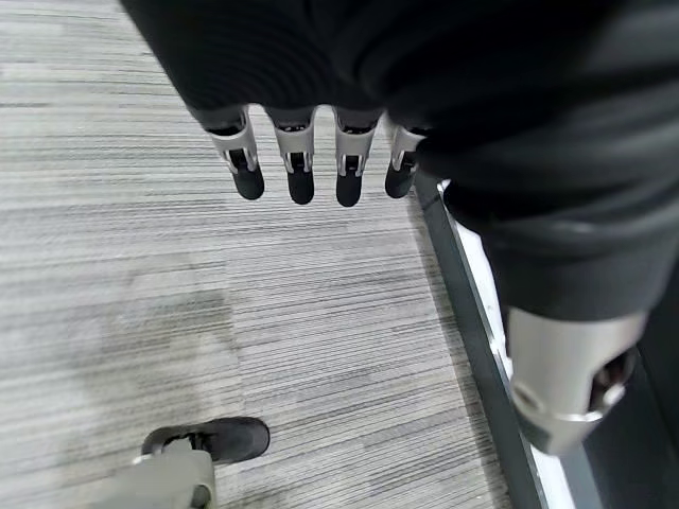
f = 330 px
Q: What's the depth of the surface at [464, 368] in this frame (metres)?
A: That's 0.685 metres.
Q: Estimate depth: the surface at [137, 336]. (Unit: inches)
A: 21.2 inches from the camera.
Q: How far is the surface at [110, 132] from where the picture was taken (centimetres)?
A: It's 62.8 centimetres away.
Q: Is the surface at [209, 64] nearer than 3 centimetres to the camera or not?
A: no
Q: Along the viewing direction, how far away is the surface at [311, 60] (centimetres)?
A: I'd say 7.1 centimetres.
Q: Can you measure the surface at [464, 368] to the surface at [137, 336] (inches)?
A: I'd say 23.9 inches.
